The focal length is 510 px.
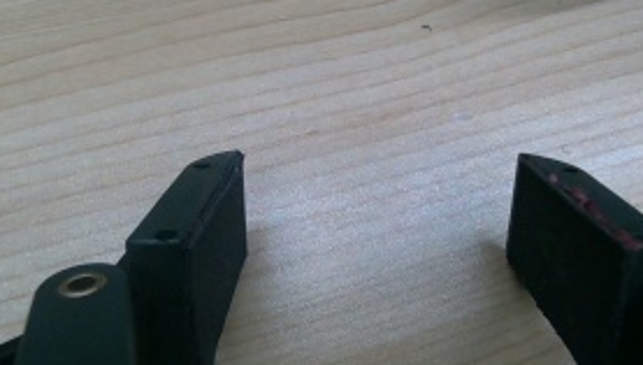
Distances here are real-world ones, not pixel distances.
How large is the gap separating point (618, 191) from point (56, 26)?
152 millimetres

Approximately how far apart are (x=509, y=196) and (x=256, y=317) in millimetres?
62

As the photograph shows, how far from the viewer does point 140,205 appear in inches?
4.50

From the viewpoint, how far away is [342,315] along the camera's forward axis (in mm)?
102

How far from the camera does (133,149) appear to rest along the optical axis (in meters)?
0.121

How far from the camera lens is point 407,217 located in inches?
4.40

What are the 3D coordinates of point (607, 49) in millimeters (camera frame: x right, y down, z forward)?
(78, -36, 134)

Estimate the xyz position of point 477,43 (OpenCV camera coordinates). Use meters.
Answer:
(0.043, -0.038, 0.136)

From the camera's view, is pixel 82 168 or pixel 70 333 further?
pixel 82 168

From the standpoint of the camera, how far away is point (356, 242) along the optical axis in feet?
0.358

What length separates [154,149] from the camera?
121mm

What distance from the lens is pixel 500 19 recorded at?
140 mm

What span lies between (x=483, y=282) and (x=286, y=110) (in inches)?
2.41

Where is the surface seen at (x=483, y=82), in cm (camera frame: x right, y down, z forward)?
(4.2, -2.6, 12.9)

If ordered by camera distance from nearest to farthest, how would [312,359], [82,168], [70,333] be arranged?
[70,333]
[312,359]
[82,168]

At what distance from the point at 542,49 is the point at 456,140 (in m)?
0.040

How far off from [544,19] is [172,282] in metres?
0.125

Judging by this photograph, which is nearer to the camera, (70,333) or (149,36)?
(70,333)

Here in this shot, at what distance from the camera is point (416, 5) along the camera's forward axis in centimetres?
14.3

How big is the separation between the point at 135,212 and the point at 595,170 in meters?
0.106

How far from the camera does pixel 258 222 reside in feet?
0.367

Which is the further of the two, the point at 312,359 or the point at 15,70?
the point at 15,70

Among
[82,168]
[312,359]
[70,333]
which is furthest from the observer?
[82,168]
